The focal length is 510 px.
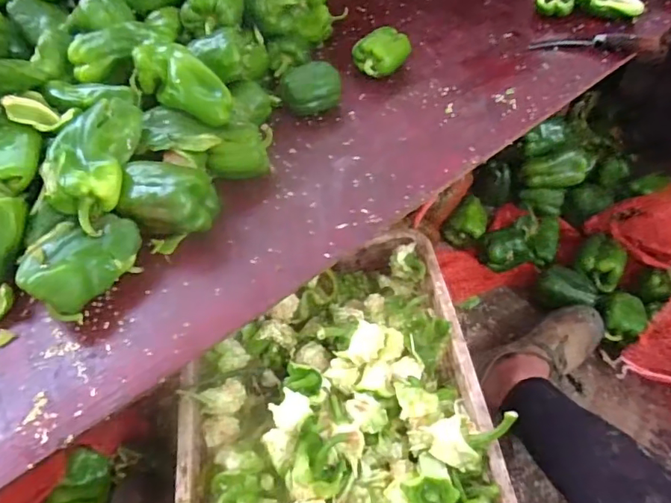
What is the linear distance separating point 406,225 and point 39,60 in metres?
0.67

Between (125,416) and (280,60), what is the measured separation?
642 mm

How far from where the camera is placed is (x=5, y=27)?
830mm

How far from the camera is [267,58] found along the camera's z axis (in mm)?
850

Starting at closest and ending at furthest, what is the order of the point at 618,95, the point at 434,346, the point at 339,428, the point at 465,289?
the point at 339,428, the point at 434,346, the point at 465,289, the point at 618,95

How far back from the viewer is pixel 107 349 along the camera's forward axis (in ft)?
1.92

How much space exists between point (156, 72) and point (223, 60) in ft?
0.30

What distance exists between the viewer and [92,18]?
0.75m

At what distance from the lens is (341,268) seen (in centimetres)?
78.8

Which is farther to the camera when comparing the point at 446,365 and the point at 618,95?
the point at 618,95

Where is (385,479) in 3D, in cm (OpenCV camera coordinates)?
(5.6, 25.2, 56.6)

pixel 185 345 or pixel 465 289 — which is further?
pixel 465 289

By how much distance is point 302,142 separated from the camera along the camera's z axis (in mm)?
784

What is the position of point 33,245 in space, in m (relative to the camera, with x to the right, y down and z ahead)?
(-0.360, -0.008, 0.609)

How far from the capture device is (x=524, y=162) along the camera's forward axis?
1.07 metres

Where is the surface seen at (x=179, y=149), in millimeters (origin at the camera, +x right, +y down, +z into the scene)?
(-204, -133, 669)

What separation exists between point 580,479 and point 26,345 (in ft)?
2.21

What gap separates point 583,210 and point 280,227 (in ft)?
2.38

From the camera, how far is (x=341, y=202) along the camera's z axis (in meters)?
0.69

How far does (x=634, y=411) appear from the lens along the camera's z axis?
87.3 centimetres

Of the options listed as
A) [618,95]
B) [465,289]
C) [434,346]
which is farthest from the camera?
[618,95]

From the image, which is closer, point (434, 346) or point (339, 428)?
point (339, 428)

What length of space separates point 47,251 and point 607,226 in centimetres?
98.1
